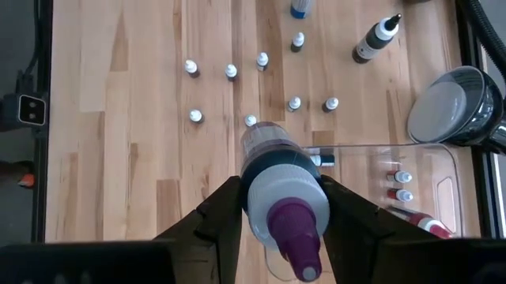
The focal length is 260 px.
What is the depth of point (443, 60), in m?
0.457
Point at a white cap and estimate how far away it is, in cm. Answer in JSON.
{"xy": [297, 40], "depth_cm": 41.9}
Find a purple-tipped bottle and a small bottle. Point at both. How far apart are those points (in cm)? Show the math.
Purple-tipped bottle: at (290, 216), depth: about 8.0 cm
Small bottle: at (383, 31), depth: about 36.1 cm
Gap across the image: about 24.7 cm
Depth gap = 36.1 - 8.0 = 28.1 cm
Total distance = sqrt(gap across the image^2 + depth gap^2) = sqrt(24.7^2 + 28.1^2) = 37.4 cm
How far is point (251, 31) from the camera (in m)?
0.456
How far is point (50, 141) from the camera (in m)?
0.440
